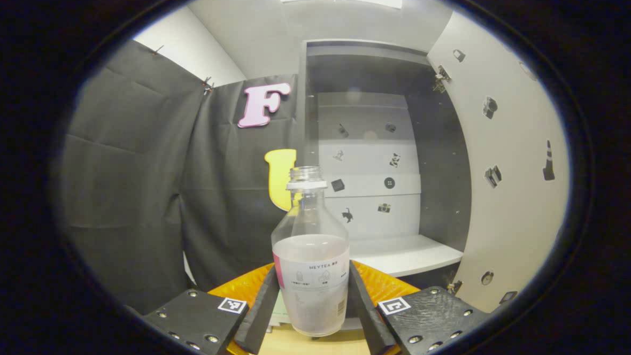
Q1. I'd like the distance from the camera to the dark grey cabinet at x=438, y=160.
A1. Looking through the camera, the dark grey cabinet at x=438, y=160 is about 42.1cm away.

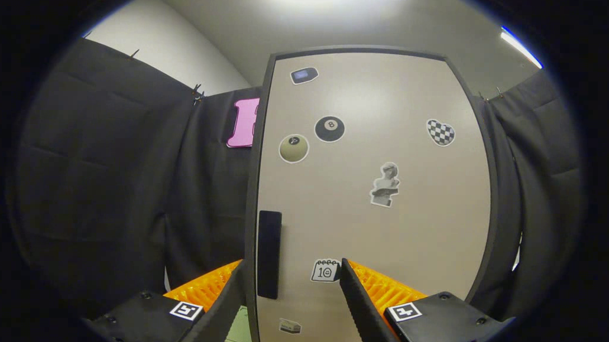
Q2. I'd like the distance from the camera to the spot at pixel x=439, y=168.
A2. Looking through the camera, the spot at pixel x=439, y=168 is about 21.0cm away.

